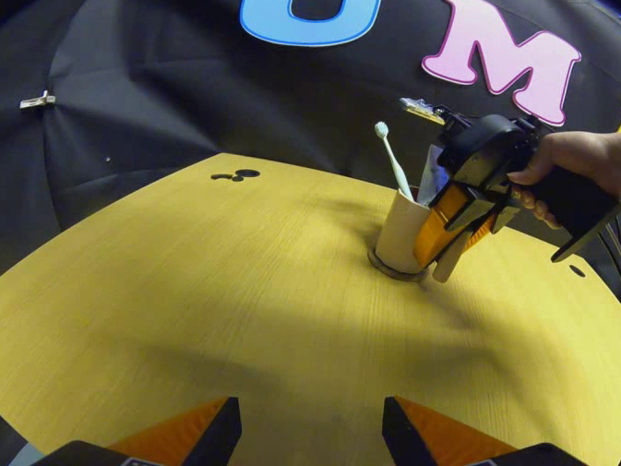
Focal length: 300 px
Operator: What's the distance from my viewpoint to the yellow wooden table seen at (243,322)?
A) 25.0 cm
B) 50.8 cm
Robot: A)
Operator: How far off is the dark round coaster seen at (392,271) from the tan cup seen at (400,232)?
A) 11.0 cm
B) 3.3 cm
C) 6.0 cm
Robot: C)
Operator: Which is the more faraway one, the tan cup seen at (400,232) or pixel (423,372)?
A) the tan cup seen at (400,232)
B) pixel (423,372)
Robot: A)
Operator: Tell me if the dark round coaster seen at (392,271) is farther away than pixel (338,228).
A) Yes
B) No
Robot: B)
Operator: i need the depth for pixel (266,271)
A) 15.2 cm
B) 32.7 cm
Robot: B)
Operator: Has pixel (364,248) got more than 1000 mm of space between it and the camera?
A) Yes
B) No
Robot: B)
